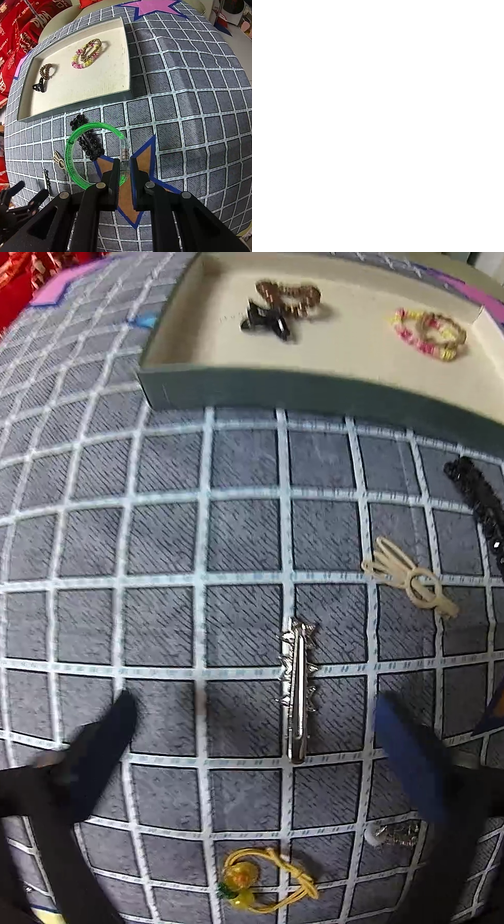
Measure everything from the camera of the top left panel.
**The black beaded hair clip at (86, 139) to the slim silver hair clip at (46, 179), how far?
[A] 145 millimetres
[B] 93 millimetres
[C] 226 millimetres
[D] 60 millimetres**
[A]

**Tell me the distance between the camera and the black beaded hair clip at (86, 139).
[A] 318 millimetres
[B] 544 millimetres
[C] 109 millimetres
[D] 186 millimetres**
[D]

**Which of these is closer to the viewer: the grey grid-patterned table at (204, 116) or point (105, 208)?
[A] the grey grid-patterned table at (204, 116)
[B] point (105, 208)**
[B]

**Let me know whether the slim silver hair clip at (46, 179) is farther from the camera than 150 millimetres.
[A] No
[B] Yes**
[B]

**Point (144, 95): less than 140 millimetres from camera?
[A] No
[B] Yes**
[A]

